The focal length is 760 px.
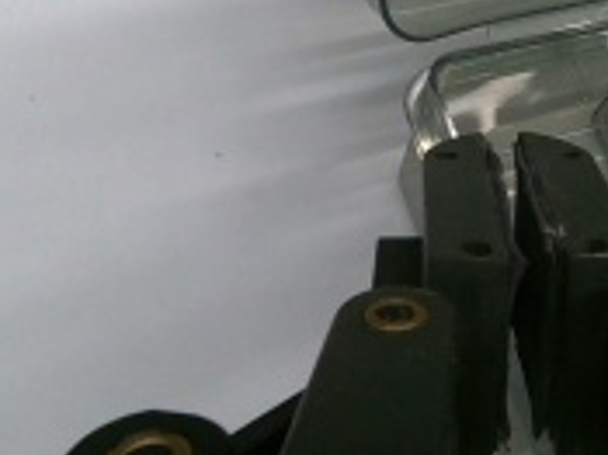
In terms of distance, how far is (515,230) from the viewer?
0.10 metres

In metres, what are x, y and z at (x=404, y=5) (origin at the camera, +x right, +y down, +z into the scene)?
(0.015, -0.033, 0.111)

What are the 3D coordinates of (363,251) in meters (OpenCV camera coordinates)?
(0.012, 0.005, 0.146)

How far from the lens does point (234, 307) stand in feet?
0.47

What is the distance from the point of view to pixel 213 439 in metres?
0.07

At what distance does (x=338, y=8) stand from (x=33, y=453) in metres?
0.10

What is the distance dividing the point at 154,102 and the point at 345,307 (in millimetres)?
90

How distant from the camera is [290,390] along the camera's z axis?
0.14m

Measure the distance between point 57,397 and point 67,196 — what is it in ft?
0.12

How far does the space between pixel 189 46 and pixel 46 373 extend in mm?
68

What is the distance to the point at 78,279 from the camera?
143 mm

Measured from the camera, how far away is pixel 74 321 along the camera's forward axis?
141 mm

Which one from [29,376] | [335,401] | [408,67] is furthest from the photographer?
[408,67]

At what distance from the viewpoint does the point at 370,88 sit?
0.16 meters

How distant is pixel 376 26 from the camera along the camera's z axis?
0.16 m

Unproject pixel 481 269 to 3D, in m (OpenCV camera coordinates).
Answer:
(0.019, 0.005, 0.081)

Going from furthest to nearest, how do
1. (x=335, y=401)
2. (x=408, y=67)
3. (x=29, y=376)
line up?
(x=408, y=67) → (x=29, y=376) → (x=335, y=401)

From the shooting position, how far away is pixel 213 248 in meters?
0.15

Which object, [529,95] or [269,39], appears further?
[269,39]

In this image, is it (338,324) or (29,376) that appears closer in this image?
(338,324)

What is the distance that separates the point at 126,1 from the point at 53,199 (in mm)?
44

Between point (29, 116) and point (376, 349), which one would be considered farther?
point (29, 116)

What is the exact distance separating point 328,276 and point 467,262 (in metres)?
0.07
